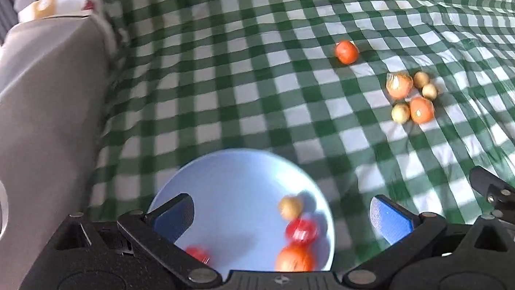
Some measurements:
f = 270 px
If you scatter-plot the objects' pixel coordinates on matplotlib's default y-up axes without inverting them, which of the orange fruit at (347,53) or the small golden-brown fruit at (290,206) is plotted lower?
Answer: the orange fruit
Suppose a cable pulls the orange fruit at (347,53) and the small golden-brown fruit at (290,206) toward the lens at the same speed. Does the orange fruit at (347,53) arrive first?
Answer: no
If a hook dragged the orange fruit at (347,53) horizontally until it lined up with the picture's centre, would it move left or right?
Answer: left
